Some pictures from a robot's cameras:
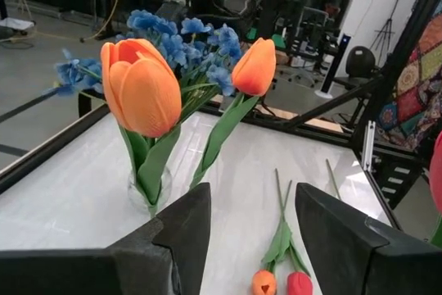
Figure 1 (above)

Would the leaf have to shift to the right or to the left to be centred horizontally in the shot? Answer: right
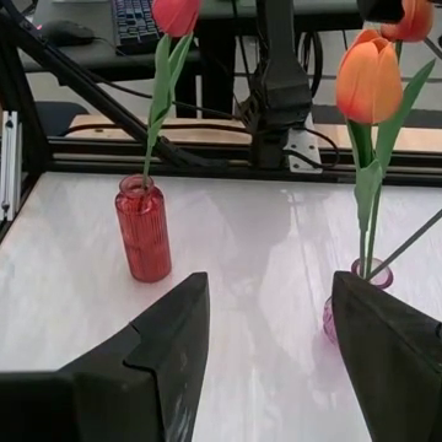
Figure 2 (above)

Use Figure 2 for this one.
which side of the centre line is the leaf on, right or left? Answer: right
